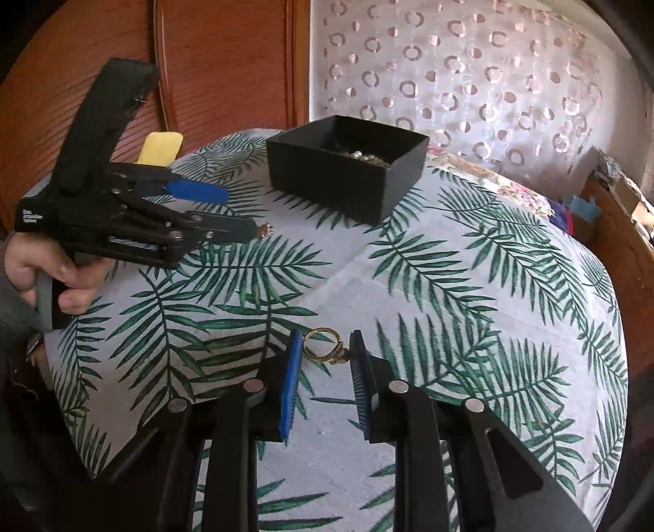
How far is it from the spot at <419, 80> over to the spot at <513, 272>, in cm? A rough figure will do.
About 198 cm
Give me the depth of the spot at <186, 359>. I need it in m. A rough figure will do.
About 0.13 m
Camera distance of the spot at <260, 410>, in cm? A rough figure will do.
About 7 cm
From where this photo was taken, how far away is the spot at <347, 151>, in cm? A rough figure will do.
About 29 cm
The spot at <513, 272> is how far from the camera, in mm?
About 177 mm
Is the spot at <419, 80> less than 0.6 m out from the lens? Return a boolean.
False
